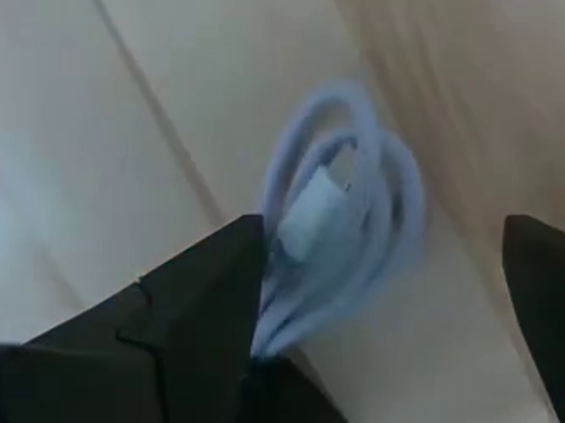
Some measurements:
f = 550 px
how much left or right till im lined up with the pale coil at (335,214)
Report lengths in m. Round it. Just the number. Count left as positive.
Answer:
0.01
